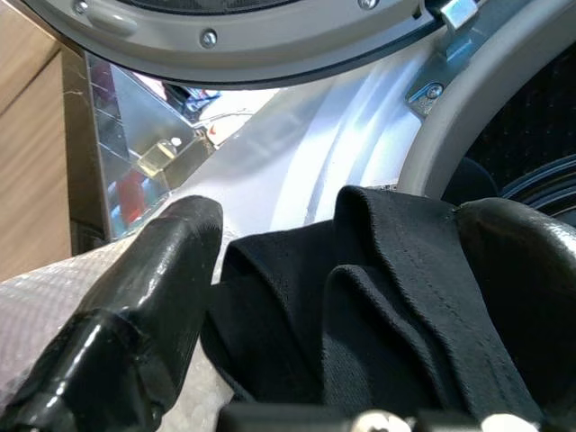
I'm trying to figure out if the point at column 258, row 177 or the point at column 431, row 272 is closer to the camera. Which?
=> The point at column 431, row 272.
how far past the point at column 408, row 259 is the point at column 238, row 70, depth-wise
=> 5.9in.
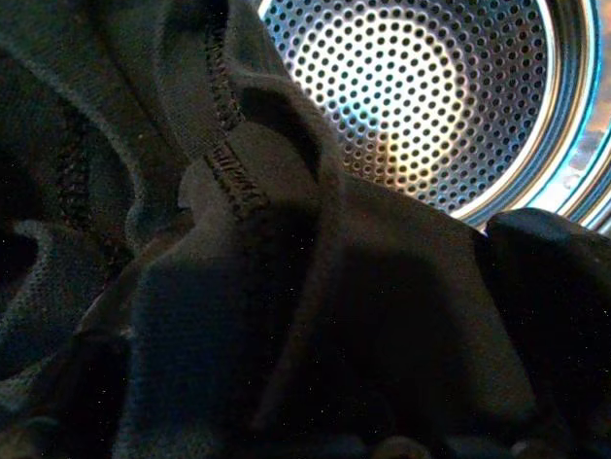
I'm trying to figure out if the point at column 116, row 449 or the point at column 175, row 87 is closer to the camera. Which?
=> The point at column 116, row 449.
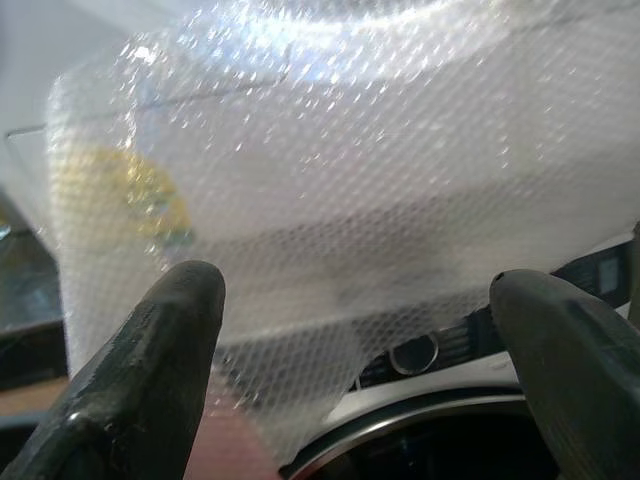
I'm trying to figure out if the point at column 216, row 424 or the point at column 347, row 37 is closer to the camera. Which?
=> The point at column 347, row 37.
